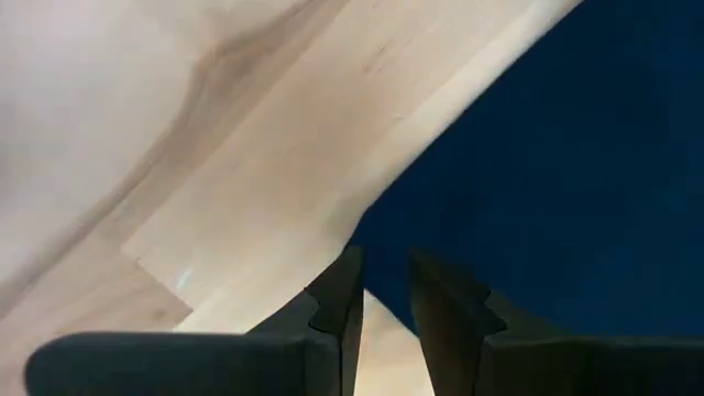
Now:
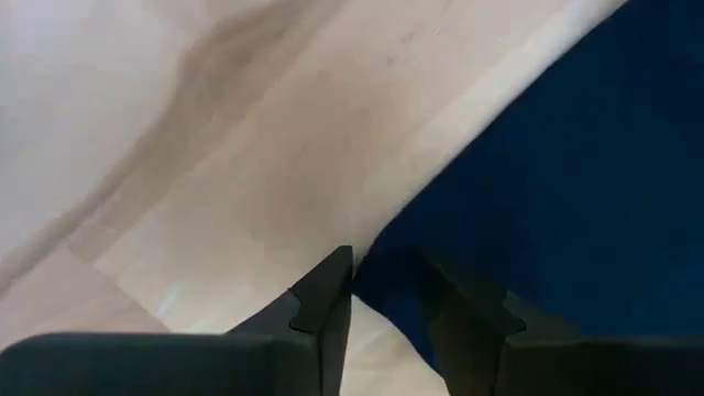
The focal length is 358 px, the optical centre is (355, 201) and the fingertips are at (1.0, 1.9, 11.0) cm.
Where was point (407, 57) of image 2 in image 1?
[381, 66]
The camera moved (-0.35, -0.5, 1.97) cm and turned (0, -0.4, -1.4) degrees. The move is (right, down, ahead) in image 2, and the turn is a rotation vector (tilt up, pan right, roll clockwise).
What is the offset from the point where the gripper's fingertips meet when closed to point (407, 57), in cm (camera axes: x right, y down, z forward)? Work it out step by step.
Same point in image 1: (381, 66)
Lens distortion: small
Without the rotation = (381, 66) rotated by (0, 0.4, 1.4) degrees = (387, 67)
Shift in x = 387 - 407 = -20 px
Pixels from centre = 387 - 355 = 32 px
Depth = (focal length · move right - pixels from centre · move ahead) / shift = (358 · (-0.35) - 32 · 1.97) / (-20) = (-125.3 - 63.04) / (-20) = -188.34 / (-20) = 9.4 cm
Right of the camera = (x - centre x) · depth / focal length = (407 - 355) · 9.4 / 358 = 1.4 cm
Down from the camera = (y - centre y) · depth / focal length = (57 - 201) · 9.4 / 358 = -3.8 cm
From the fingertips = (right, down, depth) - fingertips = (1.4, -3.8, 9.4) - (1.0, 1.9, 11.0) = (0.4, -5.7, -1.6) cm
Between the fingers? no
